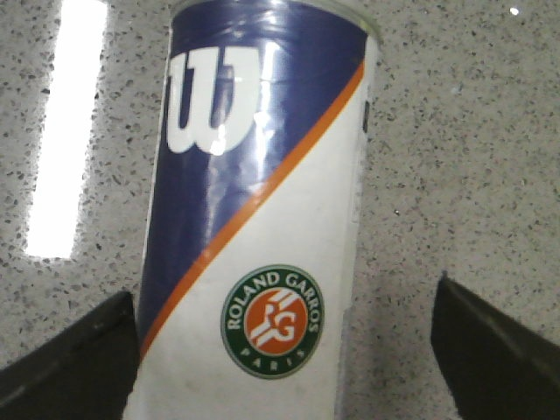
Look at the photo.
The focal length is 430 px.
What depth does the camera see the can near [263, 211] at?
Looks like 0.11 m.
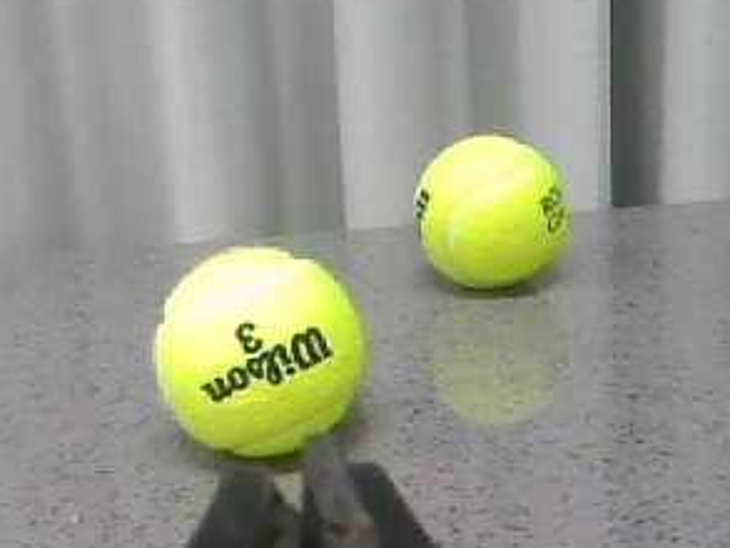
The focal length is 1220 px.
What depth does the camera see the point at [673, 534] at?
Looks like 0.34 m.
